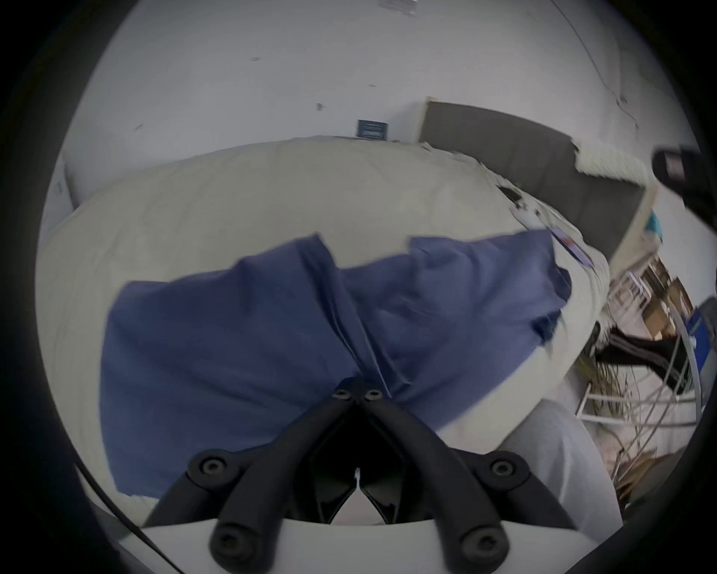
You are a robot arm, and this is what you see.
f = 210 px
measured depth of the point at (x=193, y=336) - 11.3 cm
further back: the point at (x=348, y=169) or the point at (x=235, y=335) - the point at (x=348, y=169)
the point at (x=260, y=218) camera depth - 22.6 cm
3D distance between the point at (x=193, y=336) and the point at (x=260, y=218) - 16.2 cm
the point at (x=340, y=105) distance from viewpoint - 82.5 cm
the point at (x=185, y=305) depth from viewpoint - 12.1 cm
